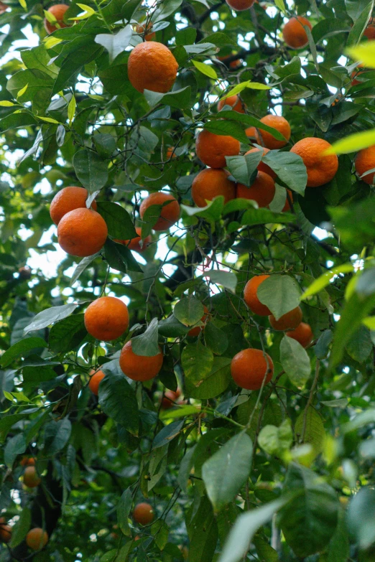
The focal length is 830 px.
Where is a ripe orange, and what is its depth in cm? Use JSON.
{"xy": [151, 67], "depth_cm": 119.8}
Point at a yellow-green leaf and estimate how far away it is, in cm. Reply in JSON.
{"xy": [326, 279], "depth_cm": 77.9}
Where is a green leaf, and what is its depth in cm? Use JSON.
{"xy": [308, 511], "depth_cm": 82.2}
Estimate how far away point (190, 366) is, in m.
1.263
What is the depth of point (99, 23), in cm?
128.7
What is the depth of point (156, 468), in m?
1.430
